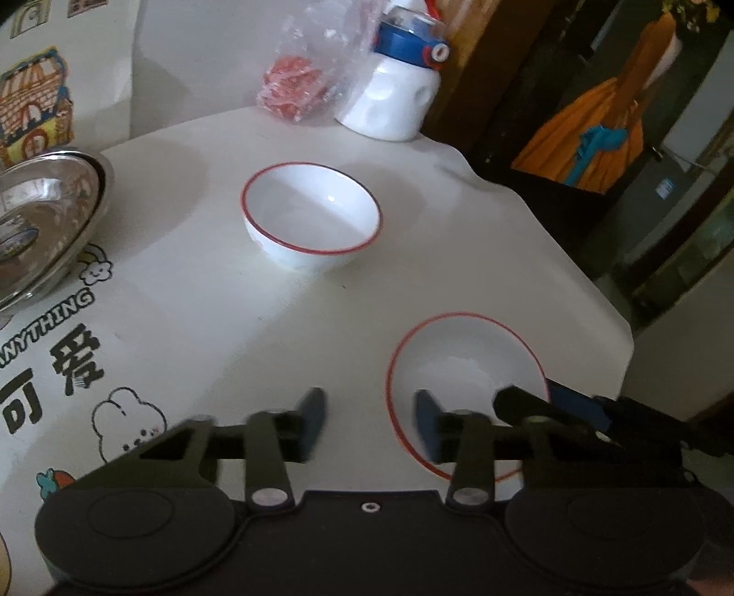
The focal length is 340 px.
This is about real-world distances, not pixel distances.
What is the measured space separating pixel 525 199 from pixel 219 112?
760mm

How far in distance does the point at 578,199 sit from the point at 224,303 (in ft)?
3.66

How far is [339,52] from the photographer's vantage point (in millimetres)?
245

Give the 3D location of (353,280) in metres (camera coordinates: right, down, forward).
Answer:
(-0.011, -0.023, 0.226)

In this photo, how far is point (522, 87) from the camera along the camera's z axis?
18.58 inches

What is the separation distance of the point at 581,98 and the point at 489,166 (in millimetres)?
285

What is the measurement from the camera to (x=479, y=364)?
18.7cm

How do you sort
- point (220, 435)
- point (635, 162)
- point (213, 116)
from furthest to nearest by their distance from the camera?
point (635, 162), point (213, 116), point (220, 435)

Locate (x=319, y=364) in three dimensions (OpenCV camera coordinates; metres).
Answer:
(-0.027, 0.026, 0.184)

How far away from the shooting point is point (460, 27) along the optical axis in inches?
11.86

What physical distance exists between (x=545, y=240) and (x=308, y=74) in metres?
0.31

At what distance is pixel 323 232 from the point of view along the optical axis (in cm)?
23.6

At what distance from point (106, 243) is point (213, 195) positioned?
0.296 ft

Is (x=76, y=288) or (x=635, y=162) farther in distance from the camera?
(x=635, y=162)

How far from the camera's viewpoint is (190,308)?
6.91 inches

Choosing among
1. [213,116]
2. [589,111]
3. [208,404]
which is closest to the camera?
[208,404]

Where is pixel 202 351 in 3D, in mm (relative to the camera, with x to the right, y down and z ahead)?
(-88, 19, 164)

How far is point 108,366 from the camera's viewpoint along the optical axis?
13.9 cm

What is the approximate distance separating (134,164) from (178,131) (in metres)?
0.07

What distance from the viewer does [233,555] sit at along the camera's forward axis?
42 millimetres

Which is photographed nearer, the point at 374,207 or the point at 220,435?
the point at 220,435

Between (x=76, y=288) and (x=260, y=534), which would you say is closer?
(x=260, y=534)

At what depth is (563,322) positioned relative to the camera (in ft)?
0.91
